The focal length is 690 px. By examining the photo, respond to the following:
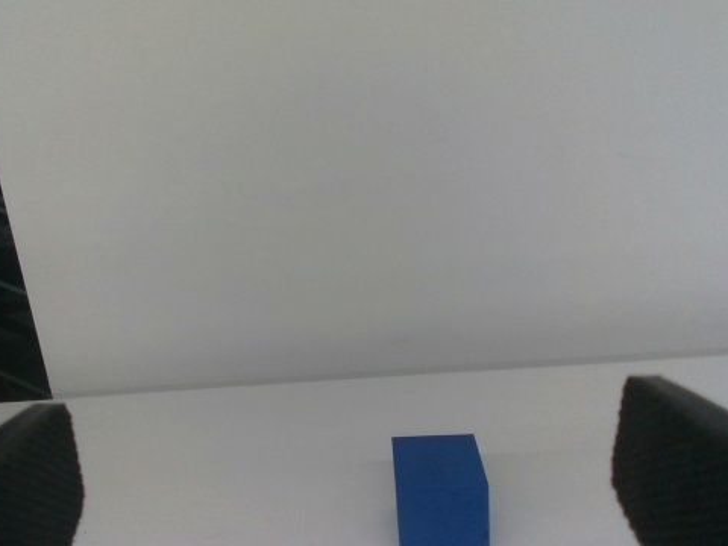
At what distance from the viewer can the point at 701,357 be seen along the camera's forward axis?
588mm

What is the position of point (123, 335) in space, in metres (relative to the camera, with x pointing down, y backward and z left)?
(0.057, -0.611, 0.218)

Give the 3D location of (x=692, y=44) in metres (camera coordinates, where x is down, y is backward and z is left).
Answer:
(-0.178, -0.557, -0.255)

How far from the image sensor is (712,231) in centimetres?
61.1

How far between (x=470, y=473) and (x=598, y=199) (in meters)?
0.31

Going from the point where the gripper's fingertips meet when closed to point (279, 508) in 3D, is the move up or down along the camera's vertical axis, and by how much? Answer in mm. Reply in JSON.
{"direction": "down", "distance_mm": 117}

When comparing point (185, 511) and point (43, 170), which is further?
point (43, 170)

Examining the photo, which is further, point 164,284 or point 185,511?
point 164,284

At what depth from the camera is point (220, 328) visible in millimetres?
615

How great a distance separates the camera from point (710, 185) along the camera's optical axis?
0.60 meters

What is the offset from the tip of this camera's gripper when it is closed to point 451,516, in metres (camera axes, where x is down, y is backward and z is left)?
(0.098, -0.251, -0.050)

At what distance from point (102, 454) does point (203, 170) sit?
0.780 ft

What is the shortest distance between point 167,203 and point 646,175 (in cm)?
40.2

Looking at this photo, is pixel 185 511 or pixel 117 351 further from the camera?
pixel 117 351

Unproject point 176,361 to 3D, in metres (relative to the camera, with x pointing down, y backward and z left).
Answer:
(0.082, -0.623, 0.172)

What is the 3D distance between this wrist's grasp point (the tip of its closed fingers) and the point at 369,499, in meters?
0.34

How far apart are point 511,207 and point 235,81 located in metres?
0.25

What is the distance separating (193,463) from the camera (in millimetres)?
482

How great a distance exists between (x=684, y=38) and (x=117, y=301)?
514mm

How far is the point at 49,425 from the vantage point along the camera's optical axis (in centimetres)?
10.6

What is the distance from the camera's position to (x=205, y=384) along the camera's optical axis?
24.88 inches

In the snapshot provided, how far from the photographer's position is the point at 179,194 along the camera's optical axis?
1.877 feet

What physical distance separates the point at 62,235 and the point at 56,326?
0.09 metres

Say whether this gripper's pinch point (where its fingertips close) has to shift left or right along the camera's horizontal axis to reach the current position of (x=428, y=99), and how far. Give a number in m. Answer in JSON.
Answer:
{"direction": "right", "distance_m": 0.056}

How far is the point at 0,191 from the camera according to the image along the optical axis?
1.858 feet
